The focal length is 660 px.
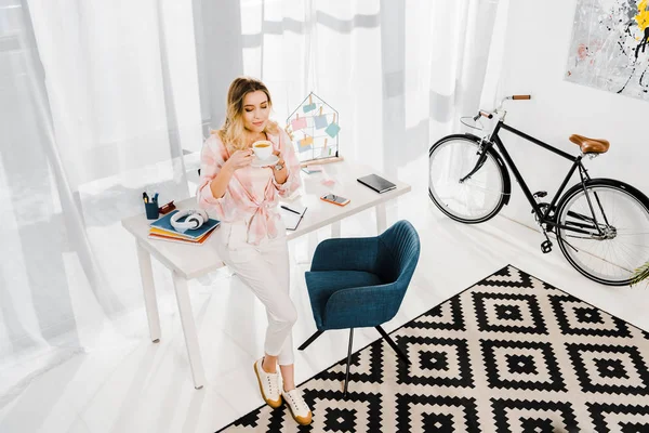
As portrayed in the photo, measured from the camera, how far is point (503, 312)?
354 centimetres

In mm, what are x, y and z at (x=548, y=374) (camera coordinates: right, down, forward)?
(1065, 747, 3117)

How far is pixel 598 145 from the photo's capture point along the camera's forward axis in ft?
11.5

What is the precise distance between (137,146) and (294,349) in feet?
4.07

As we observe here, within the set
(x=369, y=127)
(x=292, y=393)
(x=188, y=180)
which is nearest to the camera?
(x=292, y=393)

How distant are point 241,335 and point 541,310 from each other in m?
1.61

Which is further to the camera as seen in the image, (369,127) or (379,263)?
(369,127)

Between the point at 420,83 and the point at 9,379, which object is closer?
the point at 9,379

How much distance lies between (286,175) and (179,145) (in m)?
0.84

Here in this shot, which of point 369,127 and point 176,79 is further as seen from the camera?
point 369,127

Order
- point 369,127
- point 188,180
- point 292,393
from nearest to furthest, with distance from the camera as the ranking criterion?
point 292,393, point 188,180, point 369,127

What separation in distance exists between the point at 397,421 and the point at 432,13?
2.51 meters

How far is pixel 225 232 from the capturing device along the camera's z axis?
264 centimetres

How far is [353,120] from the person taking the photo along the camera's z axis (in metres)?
3.96

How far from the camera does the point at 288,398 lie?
2863 mm

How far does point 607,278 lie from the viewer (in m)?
3.74

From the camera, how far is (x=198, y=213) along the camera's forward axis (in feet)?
9.66

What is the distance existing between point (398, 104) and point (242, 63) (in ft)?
4.04

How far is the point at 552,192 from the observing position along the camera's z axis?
4.14 m

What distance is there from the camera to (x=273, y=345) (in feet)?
9.13

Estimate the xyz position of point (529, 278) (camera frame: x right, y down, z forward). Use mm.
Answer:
(1192, 362, 3822)

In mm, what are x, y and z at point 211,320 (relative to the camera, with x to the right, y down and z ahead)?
(-593, 548, 3449)

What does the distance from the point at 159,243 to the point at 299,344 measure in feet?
2.98
